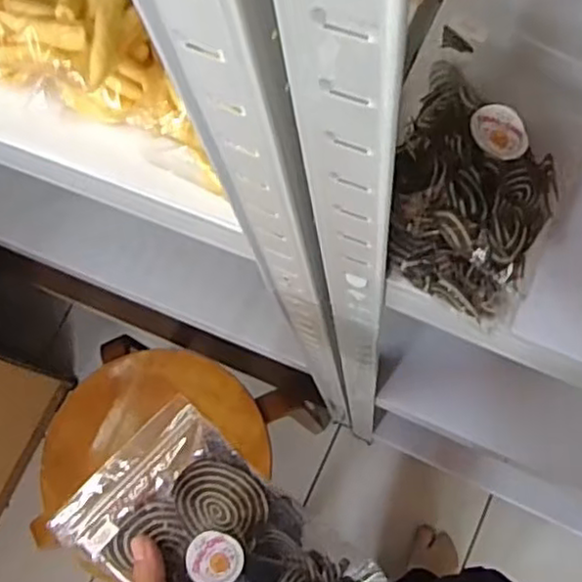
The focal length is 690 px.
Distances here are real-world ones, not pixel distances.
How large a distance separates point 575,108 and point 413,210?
12.0cm

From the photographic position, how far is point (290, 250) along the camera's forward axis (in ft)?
1.22

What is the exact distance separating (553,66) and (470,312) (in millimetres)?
147

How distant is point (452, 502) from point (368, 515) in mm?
157

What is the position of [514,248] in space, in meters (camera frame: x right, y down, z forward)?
(0.102, -0.019, 0.313)

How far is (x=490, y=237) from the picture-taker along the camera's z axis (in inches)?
12.27

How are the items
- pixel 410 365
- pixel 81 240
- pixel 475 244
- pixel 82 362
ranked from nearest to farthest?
pixel 475 244 → pixel 410 365 → pixel 81 240 → pixel 82 362

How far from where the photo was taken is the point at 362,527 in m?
1.26

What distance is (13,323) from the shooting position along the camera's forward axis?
1.43m

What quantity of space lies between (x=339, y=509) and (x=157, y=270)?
643 mm

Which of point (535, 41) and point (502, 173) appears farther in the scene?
point (535, 41)

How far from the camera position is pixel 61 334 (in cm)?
148.2

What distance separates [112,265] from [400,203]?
61.3cm

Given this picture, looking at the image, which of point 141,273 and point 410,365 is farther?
point 141,273

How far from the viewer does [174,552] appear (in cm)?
37.3

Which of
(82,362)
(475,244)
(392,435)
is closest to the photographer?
(475,244)

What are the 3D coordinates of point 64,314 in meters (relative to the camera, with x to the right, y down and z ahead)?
(-0.478, 0.050, 1.471)

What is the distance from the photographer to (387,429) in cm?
122.0

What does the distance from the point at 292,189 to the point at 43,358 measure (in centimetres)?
132.4

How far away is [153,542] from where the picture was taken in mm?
358

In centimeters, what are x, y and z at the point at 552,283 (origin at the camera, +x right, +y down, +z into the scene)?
(13.2, -0.4, 34.7)

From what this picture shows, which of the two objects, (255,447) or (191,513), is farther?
(255,447)

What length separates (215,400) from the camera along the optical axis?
88.7 cm
